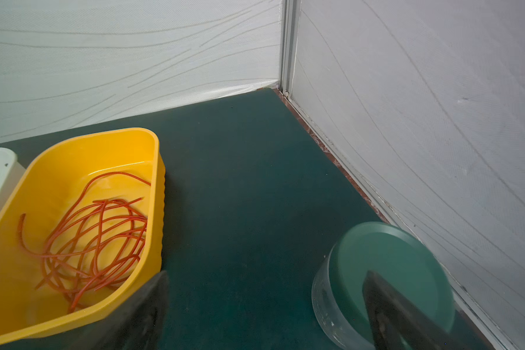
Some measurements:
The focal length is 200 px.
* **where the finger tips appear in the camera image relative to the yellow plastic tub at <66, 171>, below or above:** below
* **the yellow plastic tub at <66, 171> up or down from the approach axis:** down
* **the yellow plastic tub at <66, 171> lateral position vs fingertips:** 30.3 centimeters left
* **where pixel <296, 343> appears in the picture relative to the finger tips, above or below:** below
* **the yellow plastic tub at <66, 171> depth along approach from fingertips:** 21.1 centimeters
